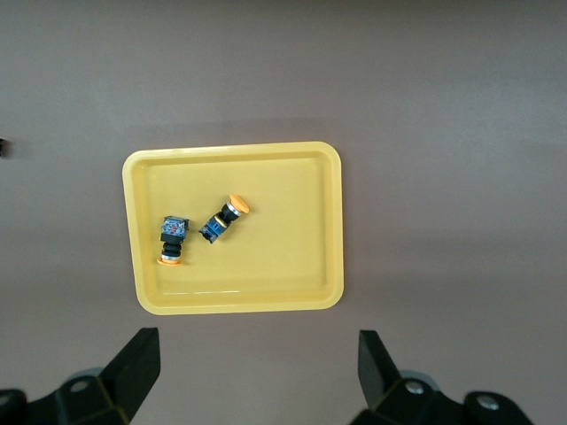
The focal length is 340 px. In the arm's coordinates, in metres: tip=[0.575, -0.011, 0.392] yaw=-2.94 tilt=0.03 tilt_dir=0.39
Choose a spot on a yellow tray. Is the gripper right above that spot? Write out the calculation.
Yellow tray: at (292, 230)
Where the gripper would land: (283, 221)
Offset right in the image ~ 0.014 m
Offset up in the image ~ -0.015 m
Image right, in the arm's axes = (cos(yaw), sin(yaw)) = (cos(-2.94), sin(-2.94)) = (-0.980, -0.200)
Image up, in the arm's axes = (-sin(yaw), cos(yaw)) = (0.200, -0.980)
Move = offset right * image right + offset up * image up = 0.014 * (-0.980, -0.200) + (-0.015) * (0.200, -0.980) = (-0.017, 0.012) m
Goal = tip + move = (0.575, -0.011) + (-0.017, 0.012) = (0.558, 0.001) m
Distance to move = sqrt((-0.017)**2 + 0.012**2) = 0.021 m
Lined up (within 0.02 m)? 0.021 >= 0.02, so no
